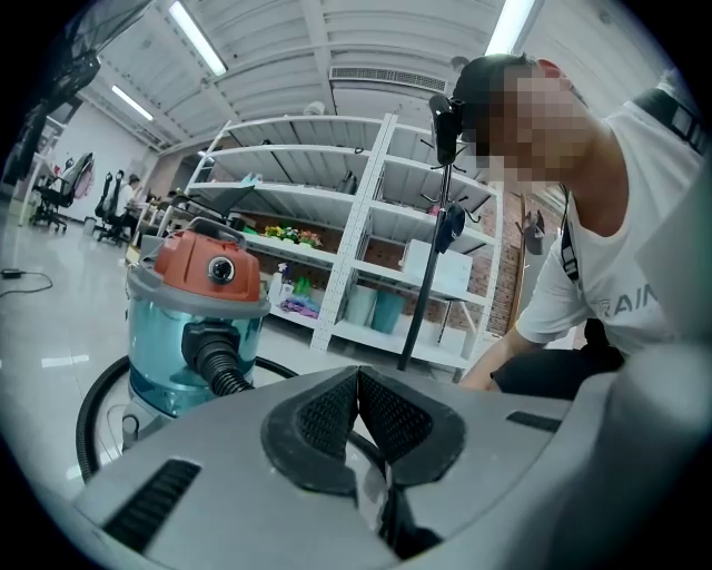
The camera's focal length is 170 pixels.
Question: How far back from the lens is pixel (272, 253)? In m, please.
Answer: 1.718 m

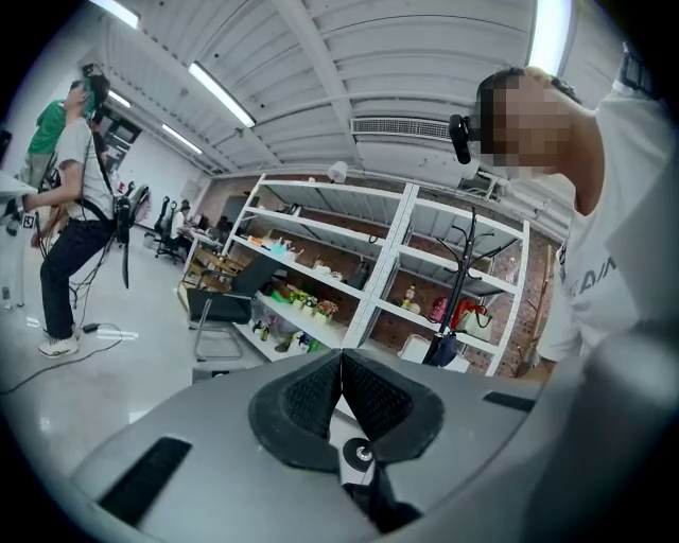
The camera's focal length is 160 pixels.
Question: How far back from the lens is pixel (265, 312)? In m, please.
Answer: 1.912 m

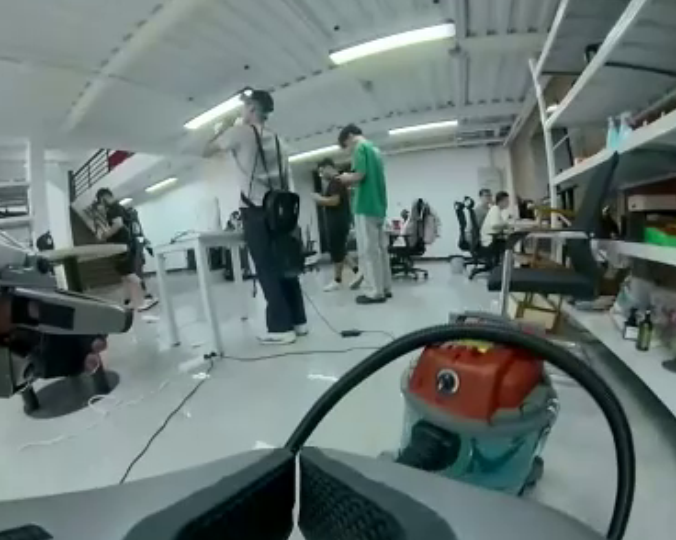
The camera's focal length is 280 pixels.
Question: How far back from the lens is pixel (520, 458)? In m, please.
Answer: 0.401 m

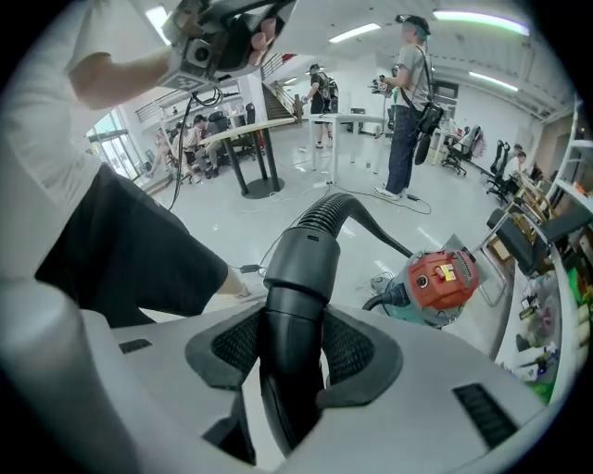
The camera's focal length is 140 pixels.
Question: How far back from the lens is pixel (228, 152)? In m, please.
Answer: 1.299 m

